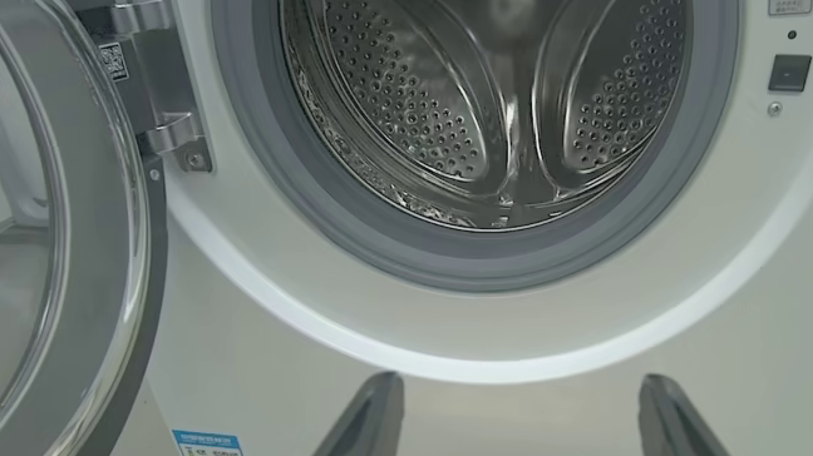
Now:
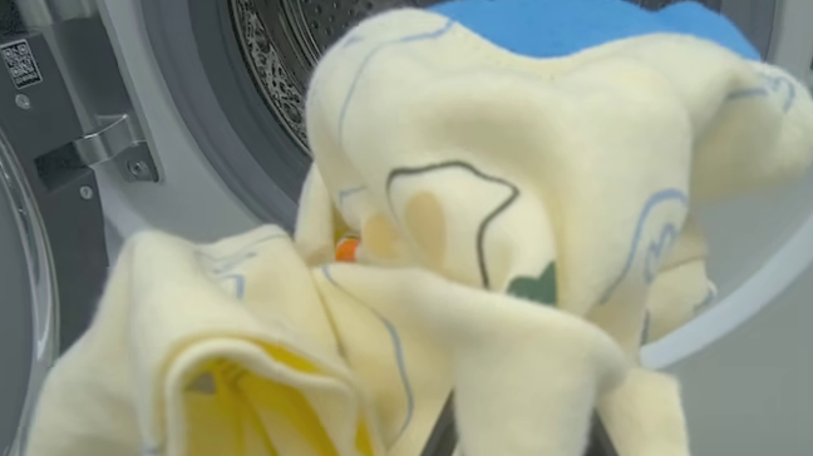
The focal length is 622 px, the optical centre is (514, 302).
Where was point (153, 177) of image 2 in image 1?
[207, 168]
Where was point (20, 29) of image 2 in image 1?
[113, 34]
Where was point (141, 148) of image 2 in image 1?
[199, 142]
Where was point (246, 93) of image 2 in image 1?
[292, 99]
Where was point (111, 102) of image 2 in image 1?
[176, 101]
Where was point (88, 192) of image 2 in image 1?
[156, 175]
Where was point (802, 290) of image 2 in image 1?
[765, 281]
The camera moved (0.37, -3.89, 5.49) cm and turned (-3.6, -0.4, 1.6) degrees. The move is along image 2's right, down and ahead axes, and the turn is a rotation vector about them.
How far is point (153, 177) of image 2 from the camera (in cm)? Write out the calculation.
In image 1: (207, 168)
Lens distortion: small
With the camera's turn undone = (207, 168) rotated by (3.6, 0.4, -1.6) degrees = (204, 136)
Parallax in x = 204 − 153 = 51 px
Pixels from centre = 204 − 514 = -310 px
Depth = (focal length × move right − pixels from centre × move ahead) ÷ parallax = (622 × 0.37 − (-310) × 5.49) ÷ 51 = (230.14 − (-1701.9)) ÷ 51 = 1932.04 ÷ 51 = 37.9 cm
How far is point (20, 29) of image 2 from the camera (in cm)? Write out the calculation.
In image 1: (113, 34)
Lens distortion: too large to triangulate
Depth by eye ≈ 29.0 cm
